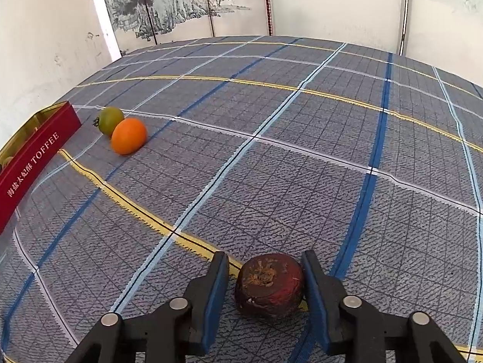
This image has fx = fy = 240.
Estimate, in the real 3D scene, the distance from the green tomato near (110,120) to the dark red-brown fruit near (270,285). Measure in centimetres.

That's roughly 26.3 centimetres.

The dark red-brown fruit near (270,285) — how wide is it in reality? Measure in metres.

I'd say 0.029 metres.

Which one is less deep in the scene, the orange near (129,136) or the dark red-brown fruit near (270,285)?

The dark red-brown fruit is nearer.

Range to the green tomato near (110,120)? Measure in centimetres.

Estimated at 22.8 centimetres.

